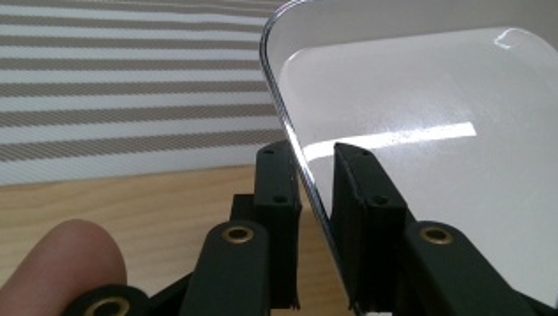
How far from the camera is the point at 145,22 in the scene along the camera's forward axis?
0.278 meters

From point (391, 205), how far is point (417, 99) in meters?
0.091

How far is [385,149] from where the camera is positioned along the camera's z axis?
0.131m

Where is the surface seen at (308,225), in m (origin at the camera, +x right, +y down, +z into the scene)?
(0.015, 0.035, 0.201)

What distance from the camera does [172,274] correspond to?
16.9cm

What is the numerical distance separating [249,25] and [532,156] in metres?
0.229

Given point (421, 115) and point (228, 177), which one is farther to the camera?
point (228, 177)

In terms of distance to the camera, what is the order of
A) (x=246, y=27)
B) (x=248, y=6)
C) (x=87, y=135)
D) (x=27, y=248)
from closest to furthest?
(x=27, y=248) < (x=87, y=135) < (x=246, y=27) < (x=248, y=6)

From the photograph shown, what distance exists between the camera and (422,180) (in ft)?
0.415

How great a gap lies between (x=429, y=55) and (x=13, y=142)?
0.203 meters

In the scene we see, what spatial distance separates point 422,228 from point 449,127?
0.290ft

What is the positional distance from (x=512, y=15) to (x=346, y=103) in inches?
4.20

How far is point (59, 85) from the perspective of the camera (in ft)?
0.725

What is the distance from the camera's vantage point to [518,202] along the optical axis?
130mm

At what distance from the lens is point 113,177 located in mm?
192

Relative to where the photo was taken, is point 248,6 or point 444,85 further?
point 248,6

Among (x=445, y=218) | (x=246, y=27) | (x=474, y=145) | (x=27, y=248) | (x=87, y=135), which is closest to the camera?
(x=445, y=218)

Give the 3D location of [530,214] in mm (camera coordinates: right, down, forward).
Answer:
(85, 19, 128)

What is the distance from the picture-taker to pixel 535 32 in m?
0.181

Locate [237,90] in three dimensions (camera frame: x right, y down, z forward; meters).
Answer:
(-0.027, -0.045, 0.254)

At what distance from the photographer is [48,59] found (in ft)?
0.762

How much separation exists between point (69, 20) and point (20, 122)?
0.098 meters

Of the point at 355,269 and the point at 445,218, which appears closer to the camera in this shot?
the point at 355,269
